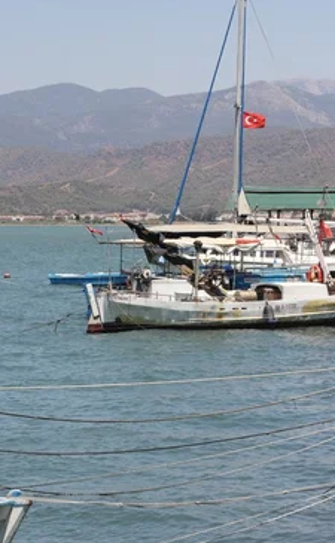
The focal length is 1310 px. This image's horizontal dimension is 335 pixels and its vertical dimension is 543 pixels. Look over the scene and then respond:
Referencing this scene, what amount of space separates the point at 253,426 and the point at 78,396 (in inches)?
293

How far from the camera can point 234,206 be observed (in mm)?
74995

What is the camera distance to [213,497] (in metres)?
25.1

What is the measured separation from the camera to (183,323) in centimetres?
5327

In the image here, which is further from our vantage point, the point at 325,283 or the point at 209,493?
the point at 325,283

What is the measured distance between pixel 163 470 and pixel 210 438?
13.2 ft

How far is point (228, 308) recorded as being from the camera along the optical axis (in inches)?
2089

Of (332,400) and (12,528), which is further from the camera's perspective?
(332,400)

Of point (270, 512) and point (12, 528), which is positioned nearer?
point (12, 528)

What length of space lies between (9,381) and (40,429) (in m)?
10.8

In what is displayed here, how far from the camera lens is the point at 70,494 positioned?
76.8 feet

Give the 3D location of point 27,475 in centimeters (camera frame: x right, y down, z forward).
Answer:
(-292, 426, 2729)

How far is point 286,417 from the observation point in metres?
34.4

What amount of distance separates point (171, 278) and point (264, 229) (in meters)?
12.2

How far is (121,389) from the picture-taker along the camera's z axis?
132ft

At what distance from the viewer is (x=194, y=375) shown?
142 ft

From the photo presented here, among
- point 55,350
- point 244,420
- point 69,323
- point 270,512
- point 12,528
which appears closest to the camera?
point 12,528

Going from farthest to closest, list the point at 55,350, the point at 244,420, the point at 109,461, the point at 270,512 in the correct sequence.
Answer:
the point at 55,350
the point at 244,420
the point at 109,461
the point at 270,512

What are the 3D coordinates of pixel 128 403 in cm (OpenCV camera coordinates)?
(-110, 378, 3744)

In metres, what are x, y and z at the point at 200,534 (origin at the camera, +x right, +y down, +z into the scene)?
(0.57, 4.54, 22.58)

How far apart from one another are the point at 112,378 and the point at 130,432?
1024cm

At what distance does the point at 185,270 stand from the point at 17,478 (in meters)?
31.0

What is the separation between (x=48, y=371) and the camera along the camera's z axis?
45523mm
